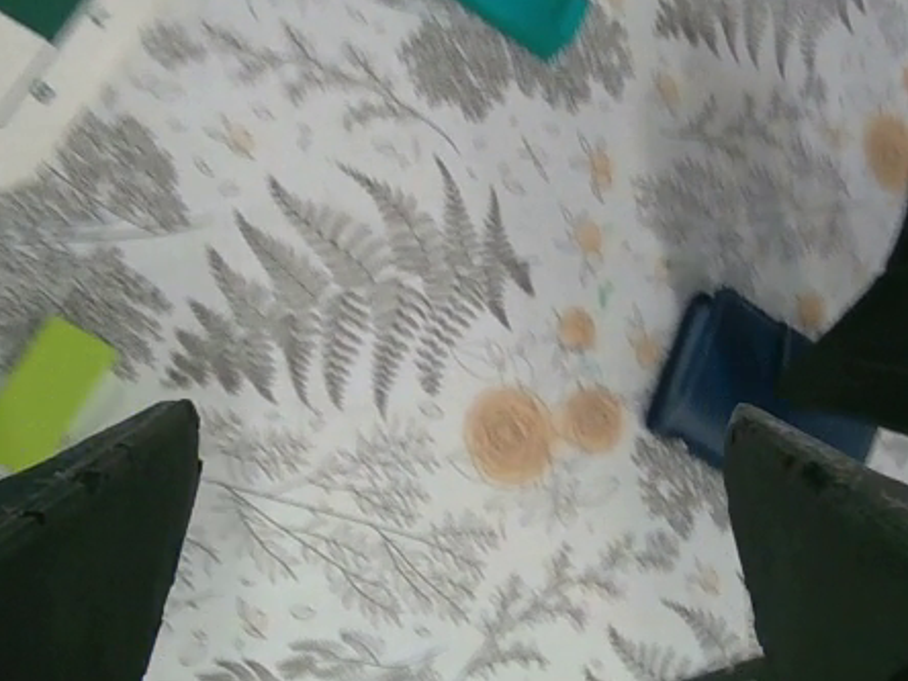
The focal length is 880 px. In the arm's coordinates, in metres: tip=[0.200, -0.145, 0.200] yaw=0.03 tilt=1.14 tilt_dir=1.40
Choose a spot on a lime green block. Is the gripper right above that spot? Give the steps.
Lime green block: pixel (62, 367)
Where the gripper would land: (248, 467)
Error right in the image: about -0.064 m
Error up in the image: about 0.030 m
Image right, in the arm's axes = (cos(yaw), sin(yaw)) = (cos(0.03), sin(0.03)) = (1.000, 0.030)
Image up, in the arm's axes = (-sin(yaw), cos(yaw)) = (-0.030, 1.000)
Move = error right * image right + error up * image up = -0.064 * (1.000, 0.030) + 0.030 * (-0.030, 1.000) = (-0.065, 0.028) m
New position = tip + move = (0.200, -0.145) + (-0.065, 0.028) = (0.135, -0.117) m
Distance to move = sqrt((-0.065)^2 + 0.028^2) = 0.071 m
Lined up (within 0.02 m)? 0.071 >= 0.02, so no
